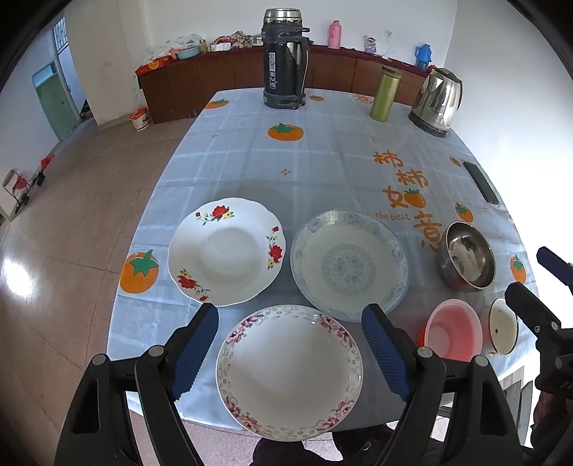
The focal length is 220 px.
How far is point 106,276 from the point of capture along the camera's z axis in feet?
3.79

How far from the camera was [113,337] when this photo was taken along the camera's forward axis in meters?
0.25

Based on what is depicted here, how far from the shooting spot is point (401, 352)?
0.241ft

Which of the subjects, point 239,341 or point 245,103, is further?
point 245,103

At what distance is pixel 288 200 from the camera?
386 mm

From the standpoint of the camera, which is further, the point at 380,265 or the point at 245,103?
the point at 245,103

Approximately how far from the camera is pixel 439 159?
490 millimetres

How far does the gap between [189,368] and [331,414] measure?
22.0cm

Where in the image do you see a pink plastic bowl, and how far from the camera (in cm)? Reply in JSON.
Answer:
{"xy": [453, 329], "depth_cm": 25.9}

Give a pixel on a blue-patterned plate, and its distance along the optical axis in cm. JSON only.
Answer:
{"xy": [349, 264], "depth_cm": 32.1}

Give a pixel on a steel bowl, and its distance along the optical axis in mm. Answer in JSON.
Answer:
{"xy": [467, 255], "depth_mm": 299}

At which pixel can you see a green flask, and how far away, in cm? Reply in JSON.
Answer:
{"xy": [385, 93], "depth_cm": 49.0}

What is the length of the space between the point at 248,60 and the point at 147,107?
161.1 centimetres

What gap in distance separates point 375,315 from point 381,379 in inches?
8.58

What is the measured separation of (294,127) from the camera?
0.52 meters

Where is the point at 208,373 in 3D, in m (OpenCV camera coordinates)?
(-0.106, 0.168, 0.243)

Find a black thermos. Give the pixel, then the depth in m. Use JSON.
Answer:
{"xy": [284, 59], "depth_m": 0.438}

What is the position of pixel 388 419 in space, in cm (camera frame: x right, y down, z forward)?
(13.5, 23.5, 20.8)

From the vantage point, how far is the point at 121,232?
1334 millimetres

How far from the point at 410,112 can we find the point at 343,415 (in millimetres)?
884

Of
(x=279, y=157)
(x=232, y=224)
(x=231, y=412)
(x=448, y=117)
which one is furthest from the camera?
(x=448, y=117)

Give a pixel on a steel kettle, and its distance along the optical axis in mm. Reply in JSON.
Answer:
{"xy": [436, 102], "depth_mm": 487}

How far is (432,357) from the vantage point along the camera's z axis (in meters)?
0.07
